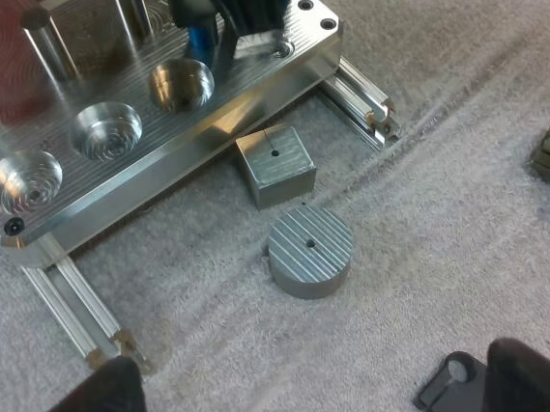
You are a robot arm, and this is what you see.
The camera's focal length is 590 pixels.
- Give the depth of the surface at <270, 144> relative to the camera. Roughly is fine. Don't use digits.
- thirty-seven centimetres
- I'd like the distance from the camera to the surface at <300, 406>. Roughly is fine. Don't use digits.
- thirty-three centimetres
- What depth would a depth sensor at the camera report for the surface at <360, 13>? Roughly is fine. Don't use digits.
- forty-six centimetres
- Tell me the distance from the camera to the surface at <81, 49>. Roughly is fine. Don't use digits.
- thirty-seven centimetres
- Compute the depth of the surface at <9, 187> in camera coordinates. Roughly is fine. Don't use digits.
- thirty-three centimetres
